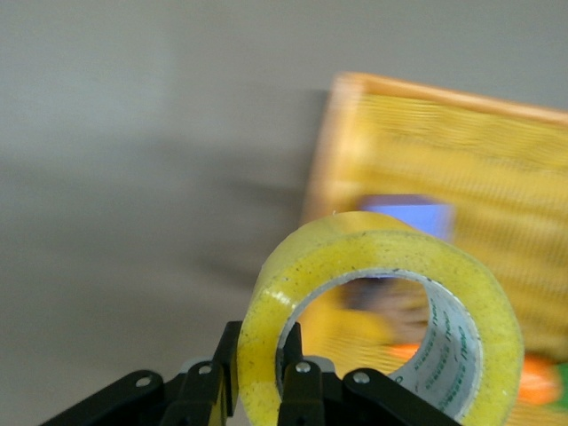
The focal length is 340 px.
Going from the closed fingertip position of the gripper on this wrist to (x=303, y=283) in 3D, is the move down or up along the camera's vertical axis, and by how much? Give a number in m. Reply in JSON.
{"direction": "up", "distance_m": 0.034}

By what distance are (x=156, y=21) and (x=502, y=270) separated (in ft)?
1.40

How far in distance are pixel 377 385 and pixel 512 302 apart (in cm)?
30.1

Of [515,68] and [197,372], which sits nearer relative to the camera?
[197,372]

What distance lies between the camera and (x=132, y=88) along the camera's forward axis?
0.36 m

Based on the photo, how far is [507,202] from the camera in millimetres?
320

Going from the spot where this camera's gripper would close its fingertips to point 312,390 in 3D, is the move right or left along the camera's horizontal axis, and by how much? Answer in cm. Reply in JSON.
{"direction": "right", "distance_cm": 1.9}

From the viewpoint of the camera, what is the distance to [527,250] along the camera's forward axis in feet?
1.06

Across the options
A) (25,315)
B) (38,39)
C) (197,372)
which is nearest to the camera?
(197,372)

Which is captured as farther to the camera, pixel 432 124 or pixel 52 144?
pixel 52 144

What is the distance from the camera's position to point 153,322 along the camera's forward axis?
39.8 centimetres

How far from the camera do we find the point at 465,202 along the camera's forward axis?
1.068ft

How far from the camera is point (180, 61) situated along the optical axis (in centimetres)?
35.4

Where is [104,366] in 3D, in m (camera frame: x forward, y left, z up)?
(0.415, 0.222, -0.185)

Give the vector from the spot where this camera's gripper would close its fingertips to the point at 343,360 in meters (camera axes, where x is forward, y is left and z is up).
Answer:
(0.171, -0.067, -0.083)

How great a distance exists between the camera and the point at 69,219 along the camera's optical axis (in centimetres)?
39.7

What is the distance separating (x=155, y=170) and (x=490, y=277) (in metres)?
0.34

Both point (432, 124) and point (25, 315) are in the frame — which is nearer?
point (432, 124)

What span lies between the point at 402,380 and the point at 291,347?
7.5 cm

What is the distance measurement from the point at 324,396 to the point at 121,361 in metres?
0.39

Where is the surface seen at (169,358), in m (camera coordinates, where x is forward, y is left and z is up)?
(0.401, 0.138, -0.170)

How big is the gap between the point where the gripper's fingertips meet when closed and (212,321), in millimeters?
242

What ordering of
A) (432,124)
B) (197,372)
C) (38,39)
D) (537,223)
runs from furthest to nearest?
(38,39) > (537,223) > (432,124) > (197,372)

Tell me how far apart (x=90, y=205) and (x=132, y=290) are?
0.11 meters

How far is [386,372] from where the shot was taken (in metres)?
0.33

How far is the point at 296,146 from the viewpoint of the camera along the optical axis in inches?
13.66

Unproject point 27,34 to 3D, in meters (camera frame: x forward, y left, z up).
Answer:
(0.376, 0.286, 0.199)
